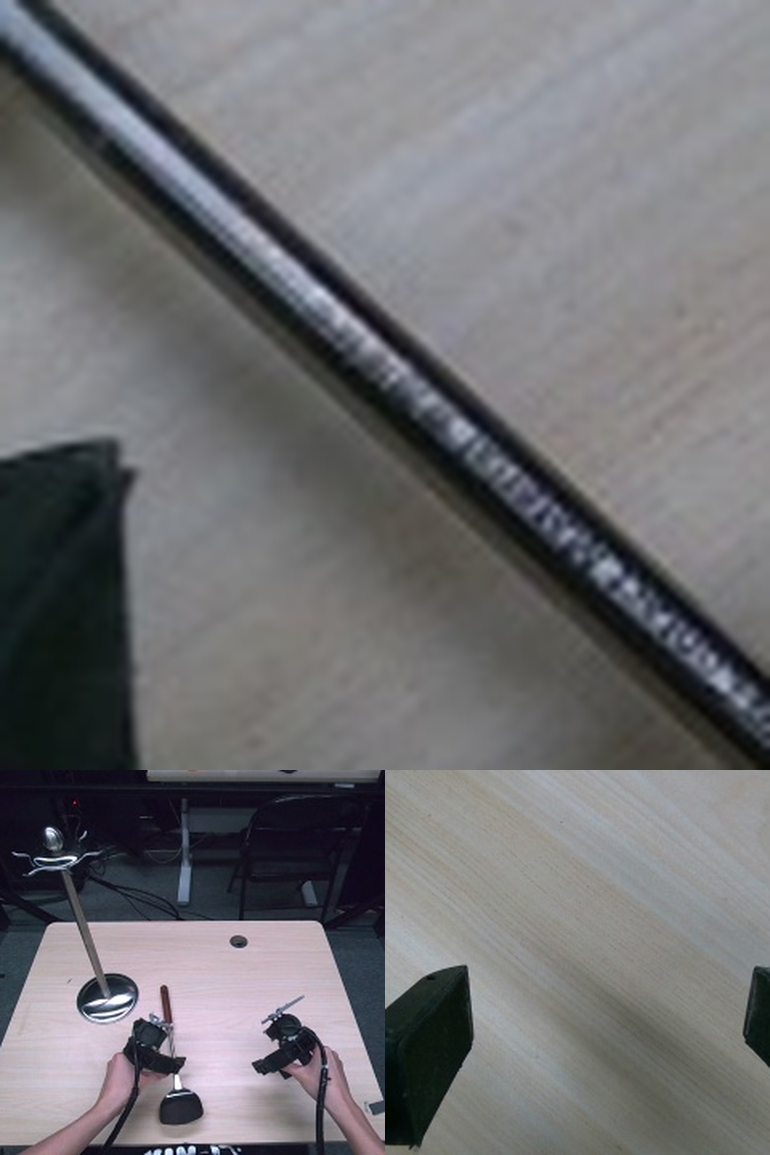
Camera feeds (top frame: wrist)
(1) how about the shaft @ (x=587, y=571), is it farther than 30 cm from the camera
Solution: no
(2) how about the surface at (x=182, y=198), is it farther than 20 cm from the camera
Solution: no
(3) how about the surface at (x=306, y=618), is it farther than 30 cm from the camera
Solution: no
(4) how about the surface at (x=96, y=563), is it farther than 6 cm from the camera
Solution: yes
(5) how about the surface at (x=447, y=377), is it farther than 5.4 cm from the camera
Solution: yes
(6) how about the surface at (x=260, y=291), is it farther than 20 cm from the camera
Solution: no
